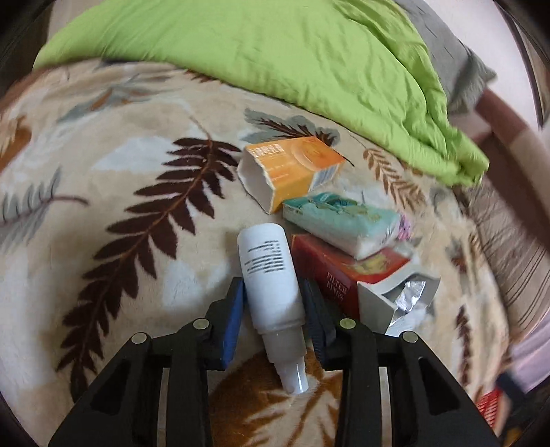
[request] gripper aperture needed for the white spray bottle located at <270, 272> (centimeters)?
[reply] 2.7 centimeters
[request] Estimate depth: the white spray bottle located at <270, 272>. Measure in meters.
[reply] 0.103 meters
